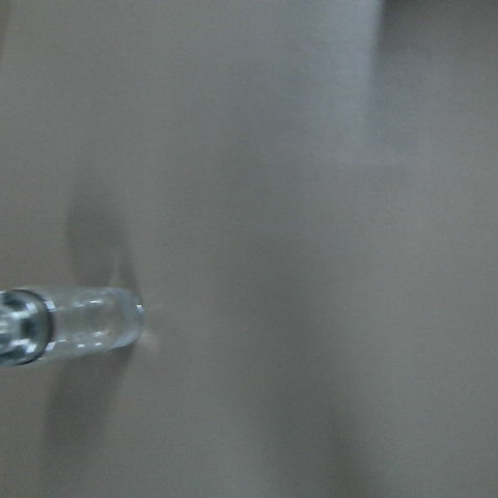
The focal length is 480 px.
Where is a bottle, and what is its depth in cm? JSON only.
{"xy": [23, 326], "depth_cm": 31.9}
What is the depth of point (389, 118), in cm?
47.7
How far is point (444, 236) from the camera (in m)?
0.465
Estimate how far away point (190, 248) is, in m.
0.483
